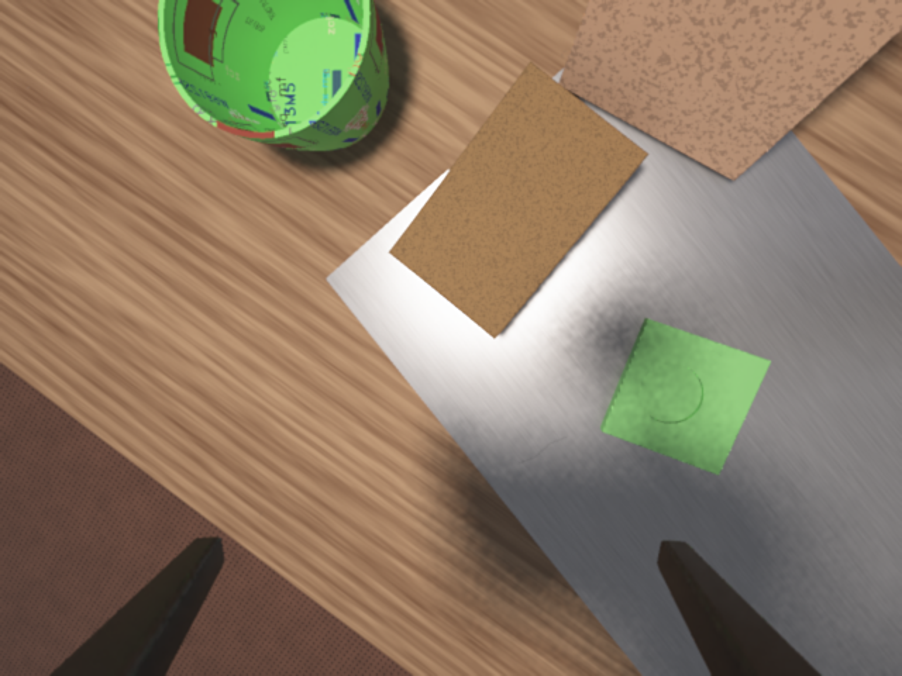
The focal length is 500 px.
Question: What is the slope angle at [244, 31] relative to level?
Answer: 78 deg

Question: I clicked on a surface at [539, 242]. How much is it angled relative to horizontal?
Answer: 0 deg

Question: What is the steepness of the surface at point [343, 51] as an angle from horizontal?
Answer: 0 deg

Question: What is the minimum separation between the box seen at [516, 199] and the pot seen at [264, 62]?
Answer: 5.2 centimeters

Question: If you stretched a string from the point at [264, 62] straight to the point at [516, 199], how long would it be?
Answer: 17.4 centimeters

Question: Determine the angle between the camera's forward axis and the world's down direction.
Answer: 11 deg

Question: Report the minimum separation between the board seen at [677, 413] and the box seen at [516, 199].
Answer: 5.9 centimeters

